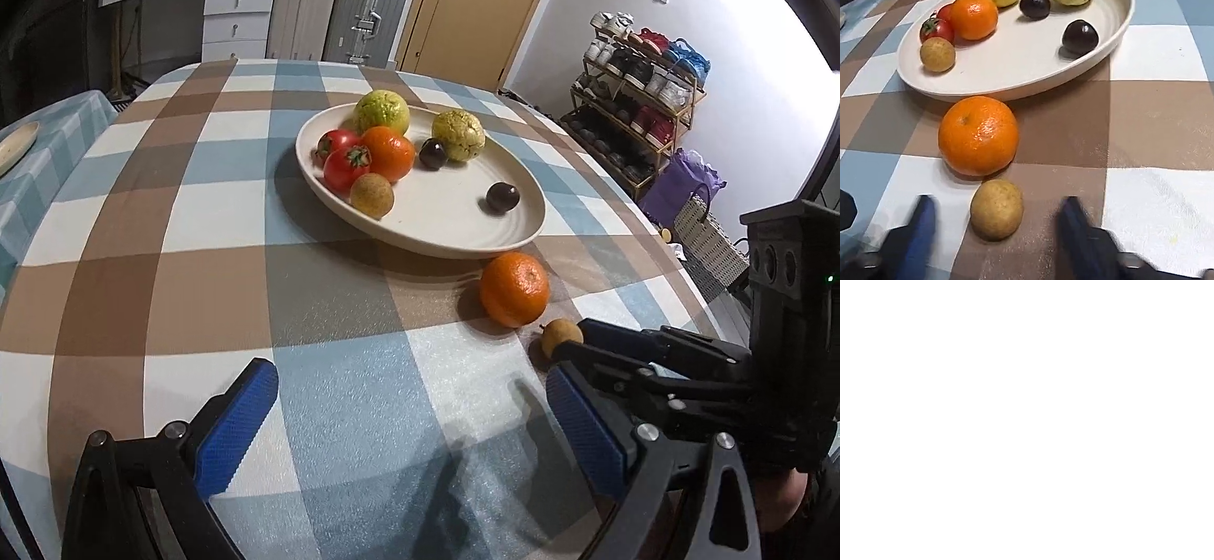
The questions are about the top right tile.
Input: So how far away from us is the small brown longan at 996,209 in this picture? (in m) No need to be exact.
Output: Measured from the camera, the small brown longan at 996,209 is 0.12 m away.
